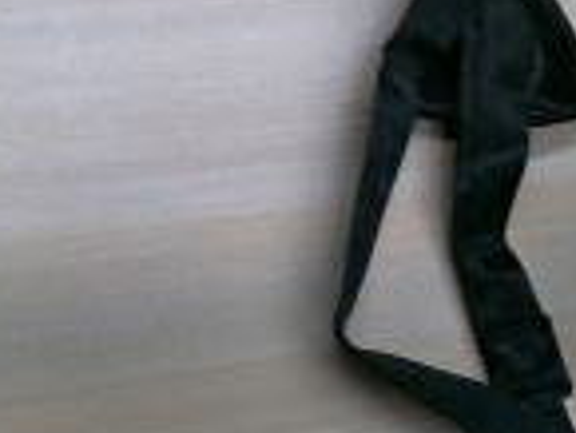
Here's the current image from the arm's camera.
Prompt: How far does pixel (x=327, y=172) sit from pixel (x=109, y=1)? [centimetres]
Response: 6.0cm

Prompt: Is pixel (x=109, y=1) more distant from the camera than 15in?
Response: nope

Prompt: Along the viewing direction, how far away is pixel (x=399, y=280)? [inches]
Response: 7.3in

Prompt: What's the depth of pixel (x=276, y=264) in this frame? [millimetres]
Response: 180mm

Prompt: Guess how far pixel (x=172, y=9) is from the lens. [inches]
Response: 7.4in

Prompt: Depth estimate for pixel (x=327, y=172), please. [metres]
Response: 0.188m

